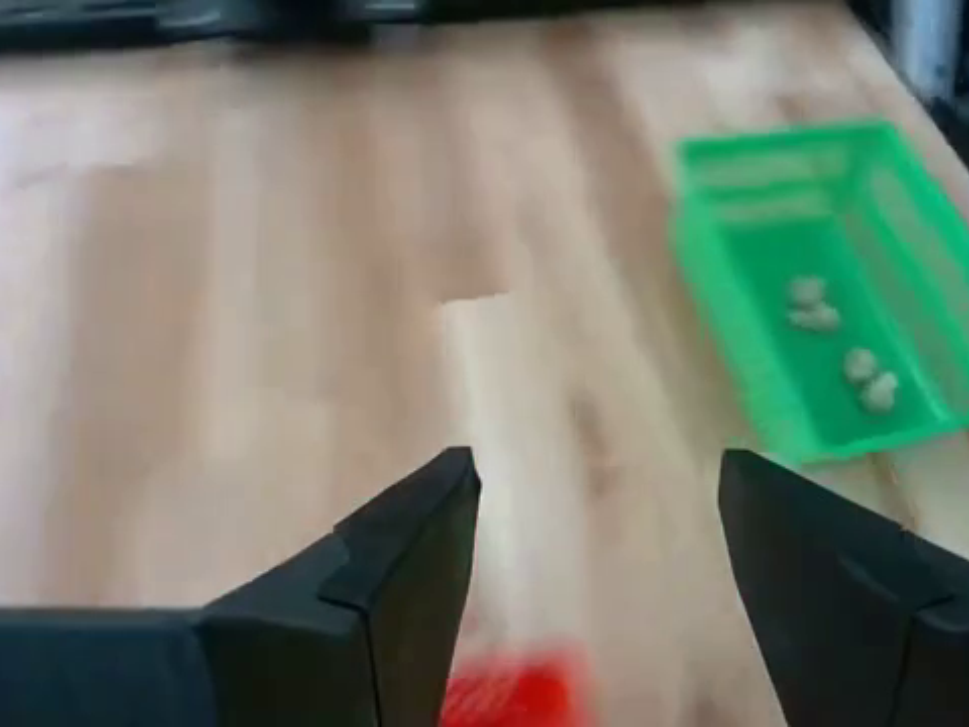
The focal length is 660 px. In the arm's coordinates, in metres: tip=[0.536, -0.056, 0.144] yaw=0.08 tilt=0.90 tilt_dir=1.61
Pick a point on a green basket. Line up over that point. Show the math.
Green basket: at (865, 285)
Spot straight below the gripper: (557, 637)
Offset right in the image: about 0.153 m
Offset up in the image: about 0.162 m
Image right, in the arm's axes = (cos(yaw), sin(yaw)) = (cos(0.08), sin(0.08)) = (0.997, 0.080)
Image up, in the arm's axes = (-sin(yaw), cos(yaw)) = (-0.080, 0.997)
Move = offset right * image right + offset up * image up = 0.153 * (0.997, 0.080) + 0.162 * (-0.080, 0.997) = (0.140, 0.174) m
Goal = tip + move = (0.536, -0.056) + (0.140, 0.174) = (0.676, 0.118) m
Length of the move = sqrt(0.140^2 + 0.174^2) = 0.223 m
Lined up before moving (within 0.02 m)? 0.223 >= 0.02, so no
